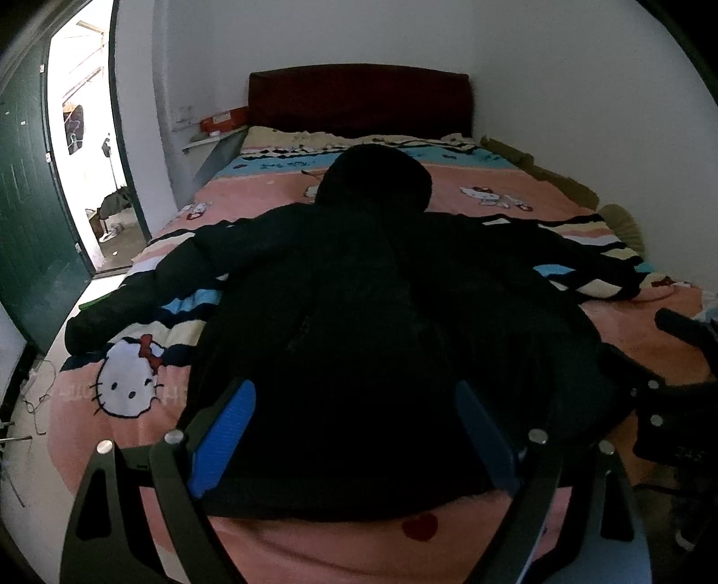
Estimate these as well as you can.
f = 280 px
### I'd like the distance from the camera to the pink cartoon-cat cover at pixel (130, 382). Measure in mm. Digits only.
269

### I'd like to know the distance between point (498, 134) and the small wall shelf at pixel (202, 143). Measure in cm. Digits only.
172

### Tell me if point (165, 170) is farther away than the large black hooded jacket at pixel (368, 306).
yes

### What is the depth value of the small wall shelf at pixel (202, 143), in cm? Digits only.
115

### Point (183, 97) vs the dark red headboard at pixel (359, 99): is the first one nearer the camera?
yes

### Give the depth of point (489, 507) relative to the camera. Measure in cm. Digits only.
16

